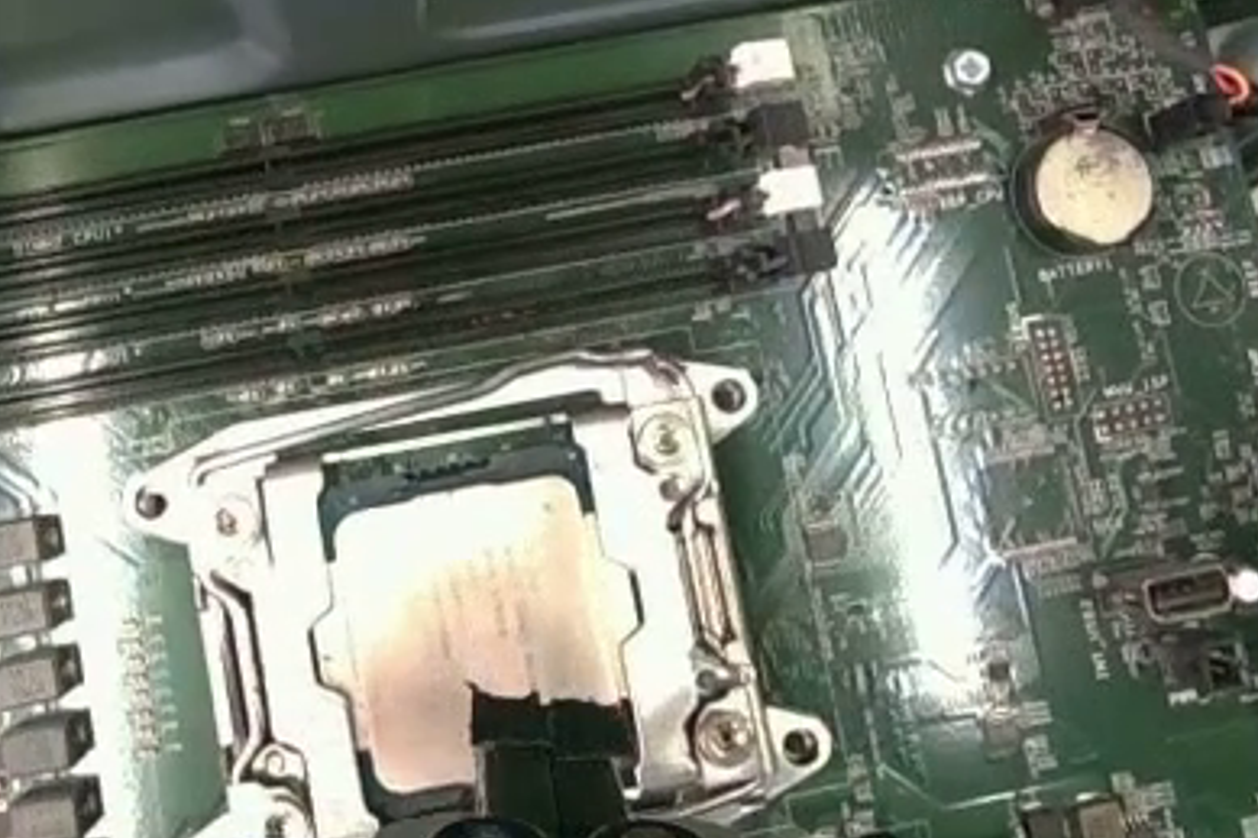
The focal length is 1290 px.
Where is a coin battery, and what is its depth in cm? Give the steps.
Location: (1091, 179)
Opposite edges: (1034, 235), (1132, 137)
Apparent span = √((1132 − 1034)² + (235 − 137)²) = 139 px
Actual span ≈ 2.4 cm
Distance from the camera = focal length × actual span / apparent span = 1290 × 2.4 / 139 = 22.3 cm
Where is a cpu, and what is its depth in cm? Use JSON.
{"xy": [447, 613], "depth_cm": 19.8}
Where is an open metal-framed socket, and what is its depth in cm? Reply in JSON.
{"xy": [693, 441], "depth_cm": 20.6}
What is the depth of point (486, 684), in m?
0.197
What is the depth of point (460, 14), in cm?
20.3
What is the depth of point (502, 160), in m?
0.214
